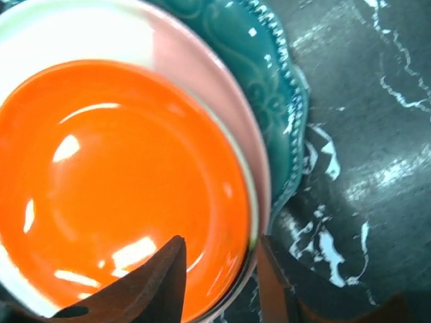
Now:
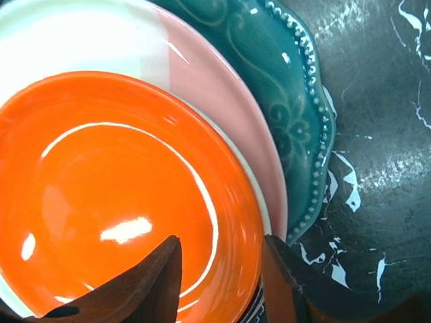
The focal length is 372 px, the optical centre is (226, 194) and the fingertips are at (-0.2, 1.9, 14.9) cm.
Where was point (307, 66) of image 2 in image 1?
[277, 44]
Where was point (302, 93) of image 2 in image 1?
[274, 70]
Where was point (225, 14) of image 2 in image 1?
[201, 7]
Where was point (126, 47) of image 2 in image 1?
[116, 37]
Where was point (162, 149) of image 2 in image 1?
[156, 128]
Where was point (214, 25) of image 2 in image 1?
[192, 17]
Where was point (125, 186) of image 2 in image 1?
[121, 167]
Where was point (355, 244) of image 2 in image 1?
[338, 211]
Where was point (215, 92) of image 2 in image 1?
[196, 72]
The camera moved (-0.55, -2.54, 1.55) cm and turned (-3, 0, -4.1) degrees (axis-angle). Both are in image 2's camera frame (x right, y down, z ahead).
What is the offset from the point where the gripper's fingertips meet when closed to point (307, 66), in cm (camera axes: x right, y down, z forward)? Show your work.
In image 1: (277, 44)
Lens distortion: small
With the camera's turn undone = (277, 44) rotated by (3, 0, 4.1) degrees = (290, 25)
Parallax in y = 25 − 66 = -41 px
Pixels from centre = 25 − 194 = -169 px
Depth = (focal length × move down − pixels from centre × move ahead) ÷ parallax = (372 × (-2.54) − (-169) × 1.55) ÷ (-41) = (-944.88 − (-261.95)) ÷ (-41) = -682.93 ÷ (-41) = 16.7 cm
Right of the camera = (x − centre x) × depth ÷ focal length = (307 − 226) × 16.7 ÷ 372 = 3.6 cm
Down from the camera = (y − centre y) × depth ÷ focal length = (66 − 194) × 16.7 ÷ 372 = -5.7 cm
Offset = (right, down, depth) − fingertips = (3.6, -5.7, 16.7) − (-0.2, 1.9, 14.9) = (3.8, -7.6, 1.8) cm
Between the fingers? no
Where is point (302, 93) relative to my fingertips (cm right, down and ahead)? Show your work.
In image 1: (274, 70)
Lens distortion: small
With the camera's turn undone = (274, 70) rotated by (3, 0, 4.1) degrees = (285, 52)
Parallax in y = 52 − 93 = -41 px
Pixels from centre = 52 − 194 = -142 px
Depth = (focal length × move down − pixels from centre × move ahead) ÷ parallax = (372 × (-2.54) − (-142) × 1.55) ÷ (-41) = (-944.88 − (-220.1)) ÷ (-41) = -724.78 ÷ (-41) = 17.7 cm
Right of the camera = (x − centre x) × depth ÷ focal length = (302 − 226) × 17.7 ÷ 372 = 3.6 cm
Down from the camera = (y − centre y) × depth ÷ focal length = (93 − 194) × 17.7 ÷ 372 = -4.8 cm
Offset = (right, down, depth) − fingertips = (3.6, -4.8, 17.7) − (-0.2, 1.9, 14.9) = (3.8, -6.7, 2.8) cm
Between the fingers? no
